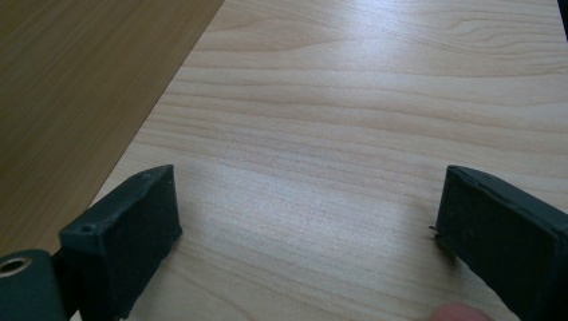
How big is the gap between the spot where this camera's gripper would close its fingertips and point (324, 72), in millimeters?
50

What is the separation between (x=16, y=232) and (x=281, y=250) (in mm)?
79

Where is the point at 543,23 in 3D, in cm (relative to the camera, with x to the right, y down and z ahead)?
(12.8, -6.8, 14.4)

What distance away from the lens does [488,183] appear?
7.0cm

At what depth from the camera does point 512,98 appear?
123 millimetres

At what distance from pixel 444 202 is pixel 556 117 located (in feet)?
0.264

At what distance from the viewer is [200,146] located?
11.4 cm

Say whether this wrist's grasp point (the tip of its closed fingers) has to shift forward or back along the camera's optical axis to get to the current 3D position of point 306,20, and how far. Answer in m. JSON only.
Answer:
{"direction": "forward", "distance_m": 0.035}

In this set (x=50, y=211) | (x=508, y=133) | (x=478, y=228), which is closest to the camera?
(x=478, y=228)

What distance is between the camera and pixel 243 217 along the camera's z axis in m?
0.101

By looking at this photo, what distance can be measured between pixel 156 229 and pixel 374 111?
0.092 metres

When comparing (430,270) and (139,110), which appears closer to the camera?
(430,270)

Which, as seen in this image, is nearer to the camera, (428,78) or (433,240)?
(433,240)

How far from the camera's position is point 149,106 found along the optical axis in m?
0.121

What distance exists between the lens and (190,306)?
8.8cm

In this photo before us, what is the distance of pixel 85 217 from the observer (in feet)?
0.194

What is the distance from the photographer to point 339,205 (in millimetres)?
102

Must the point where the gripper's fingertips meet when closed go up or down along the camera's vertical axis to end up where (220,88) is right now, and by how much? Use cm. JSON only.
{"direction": "up", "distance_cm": 3.8}

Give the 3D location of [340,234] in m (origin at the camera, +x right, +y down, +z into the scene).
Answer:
(0.019, 0.025, 0.097)

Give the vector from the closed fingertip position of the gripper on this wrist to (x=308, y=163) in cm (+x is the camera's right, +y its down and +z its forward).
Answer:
(0.1, -0.5, -0.2)

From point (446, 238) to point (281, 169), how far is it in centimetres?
5.8

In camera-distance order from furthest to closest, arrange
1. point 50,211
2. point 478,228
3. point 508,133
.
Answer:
point 508,133
point 50,211
point 478,228

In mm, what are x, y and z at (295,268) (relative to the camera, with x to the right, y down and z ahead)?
(4, 34, 93)

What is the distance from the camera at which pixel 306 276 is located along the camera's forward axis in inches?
3.60

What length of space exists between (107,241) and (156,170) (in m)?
0.025

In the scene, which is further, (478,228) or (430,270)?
(430,270)
